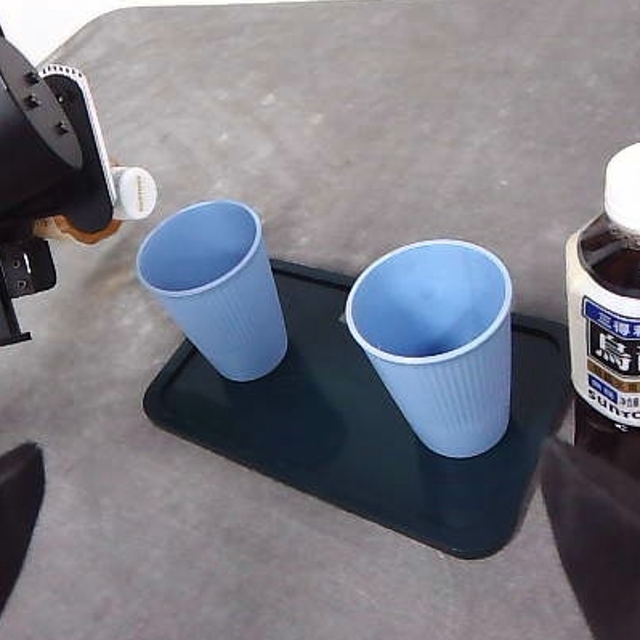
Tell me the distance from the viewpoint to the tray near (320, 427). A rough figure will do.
Judging by eye, the tray is 456mm from the camera.

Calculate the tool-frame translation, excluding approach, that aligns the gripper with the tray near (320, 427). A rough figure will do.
To center the tray near (320, 427) on the tool axis, the gripper moves 17mm right and 174mm down.

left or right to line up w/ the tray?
The tray is positioned to the gripper's right.

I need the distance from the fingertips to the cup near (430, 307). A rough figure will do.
Straight-line range from the fingertips to the cup near (430, 307): 301mm.

